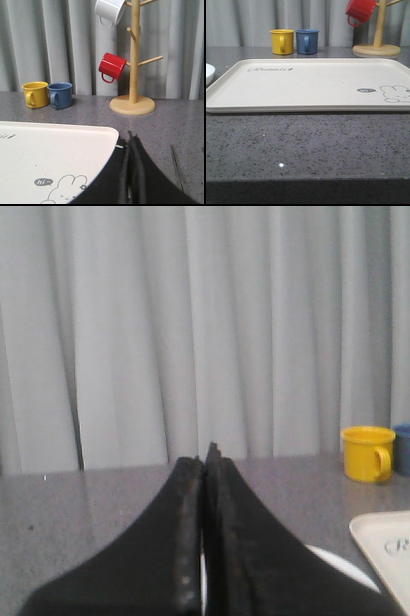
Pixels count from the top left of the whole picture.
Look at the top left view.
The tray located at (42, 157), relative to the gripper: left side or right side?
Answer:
left
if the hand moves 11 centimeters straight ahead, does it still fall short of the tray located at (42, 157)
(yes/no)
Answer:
yes
